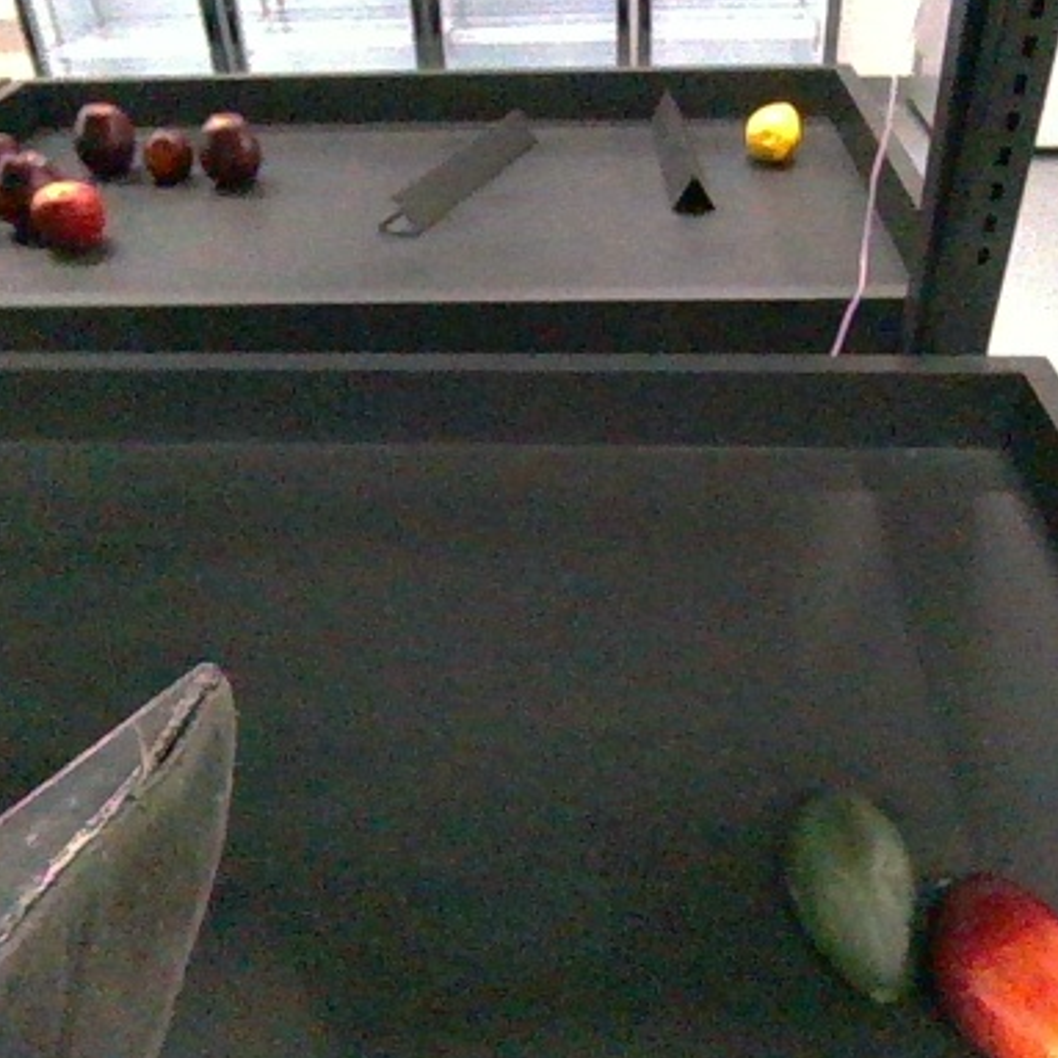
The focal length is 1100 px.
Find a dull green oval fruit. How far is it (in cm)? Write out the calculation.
Pixel: (857, 888)
Edges: (836, 791), (871, 998)
Span in the image = √((871 − 836)² + (998 − 791)²) = 210 px
Actual span ≈ 9.0 cm
Distance from the camera = focal length × actual span / span in the image = 1100 × 9.0 / 210 = 47.1 cm
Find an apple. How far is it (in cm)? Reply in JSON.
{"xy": [1042, 1001], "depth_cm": 42.9}
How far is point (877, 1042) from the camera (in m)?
0.46
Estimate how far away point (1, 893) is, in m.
0.07
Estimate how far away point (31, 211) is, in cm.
119.1
